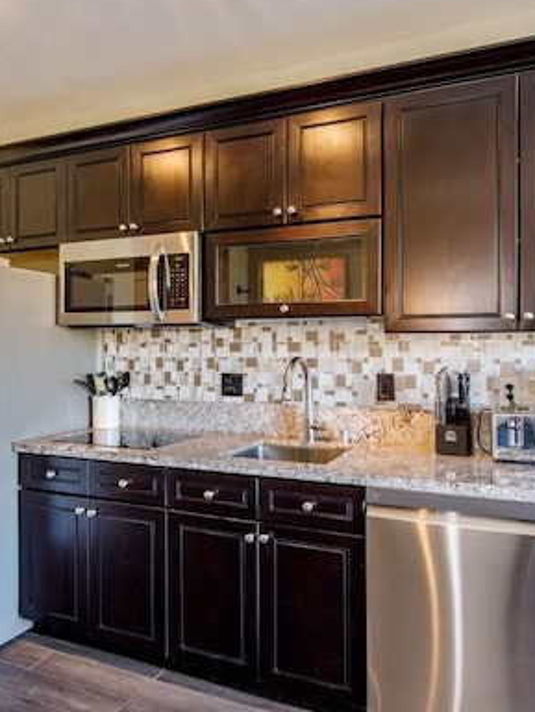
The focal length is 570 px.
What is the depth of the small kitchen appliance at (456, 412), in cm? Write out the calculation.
Opposite edges: (454, 371), (453, 456)
Real size: about 34.5 cm
Size in pixels = sqrt((454 - 453)^2 + (456 - 371)^2) = 85 px
Distance = focal length * real size / size in pixels = 570 * 34.5 / 85 = 231.4 cm
